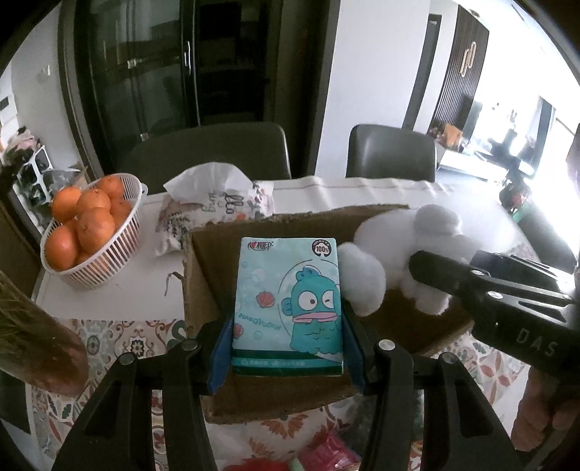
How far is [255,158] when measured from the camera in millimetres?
457

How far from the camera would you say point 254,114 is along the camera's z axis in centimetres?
126.8

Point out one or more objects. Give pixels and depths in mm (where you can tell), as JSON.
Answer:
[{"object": "open cardboard box", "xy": [203, 275]}, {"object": "teal tissue pack", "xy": [288, 304], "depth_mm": 101}, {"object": "floral tissue pouch", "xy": [218, 207], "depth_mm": 326}, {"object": "plush", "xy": [399, 261], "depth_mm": 123}]

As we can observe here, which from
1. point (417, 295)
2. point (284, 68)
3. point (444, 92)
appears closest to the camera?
point (417, 295)

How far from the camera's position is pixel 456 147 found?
1882 mm

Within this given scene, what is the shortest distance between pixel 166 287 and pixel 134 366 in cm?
27.3

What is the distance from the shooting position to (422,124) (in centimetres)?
210.1

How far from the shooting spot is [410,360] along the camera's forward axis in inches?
2.52

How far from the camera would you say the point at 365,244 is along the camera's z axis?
0.136 metres

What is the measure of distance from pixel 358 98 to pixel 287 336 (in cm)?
140.2

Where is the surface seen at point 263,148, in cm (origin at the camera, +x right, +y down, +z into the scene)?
(-5.3, -21.4, 45.1)

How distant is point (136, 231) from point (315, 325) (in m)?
0.365

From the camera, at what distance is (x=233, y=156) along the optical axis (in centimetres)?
44.5

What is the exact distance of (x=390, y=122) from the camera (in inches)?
47.98

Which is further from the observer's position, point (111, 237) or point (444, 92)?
point (444, 92)

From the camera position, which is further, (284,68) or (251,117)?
(251,117)

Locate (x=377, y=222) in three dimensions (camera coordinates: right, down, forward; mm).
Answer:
(61, -16, 142)

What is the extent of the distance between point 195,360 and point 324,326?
0.058 meters
